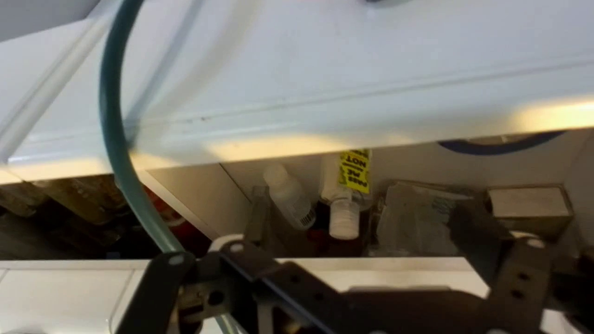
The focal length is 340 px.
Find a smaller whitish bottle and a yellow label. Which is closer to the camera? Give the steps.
Smaller whitish bottle: at (287, 194), depth: about 35.2 cm
Yellow label: at (353, 174), depth: about 31.3 cm
Comparison: 31.3 < 35.2
Answer: yellow label
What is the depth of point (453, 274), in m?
0.232
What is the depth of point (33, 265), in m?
0.328
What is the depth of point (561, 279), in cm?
11.2
